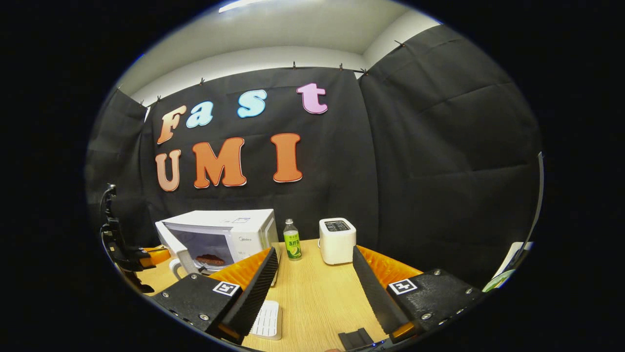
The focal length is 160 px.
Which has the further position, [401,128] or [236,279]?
[401,128]

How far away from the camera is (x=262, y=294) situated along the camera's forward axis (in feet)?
0.274

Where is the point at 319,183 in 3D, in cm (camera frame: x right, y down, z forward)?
(3.0, 2.3, 92.5)

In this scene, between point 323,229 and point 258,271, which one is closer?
point 258,271

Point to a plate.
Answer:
(210, 260)

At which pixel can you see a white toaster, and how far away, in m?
[337, 241], 0.503 m

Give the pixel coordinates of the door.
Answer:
(172,244)

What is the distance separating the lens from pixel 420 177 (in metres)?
0.659

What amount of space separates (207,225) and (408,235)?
0.926 metres

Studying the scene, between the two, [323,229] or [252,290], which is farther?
[323,229]

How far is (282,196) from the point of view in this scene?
886 millimetres

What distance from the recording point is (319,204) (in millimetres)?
923

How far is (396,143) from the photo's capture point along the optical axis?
816mm

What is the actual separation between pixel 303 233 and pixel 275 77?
122.9 cm

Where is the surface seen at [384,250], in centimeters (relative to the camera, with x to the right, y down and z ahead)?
(46.4, 53.2, 86.2)

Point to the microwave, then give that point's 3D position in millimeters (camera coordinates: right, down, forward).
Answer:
(243, 222), at (-224, 154, 446)

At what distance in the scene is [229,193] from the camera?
0.832 metres

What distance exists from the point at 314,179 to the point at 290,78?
846 mm

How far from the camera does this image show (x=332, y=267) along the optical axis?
487 millimetres

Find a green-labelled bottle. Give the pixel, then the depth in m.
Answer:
(292, 241), 0.575 m

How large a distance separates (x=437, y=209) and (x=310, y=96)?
1068mm

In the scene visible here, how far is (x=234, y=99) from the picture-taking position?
83.0cm

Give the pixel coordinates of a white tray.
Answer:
(267, 320)
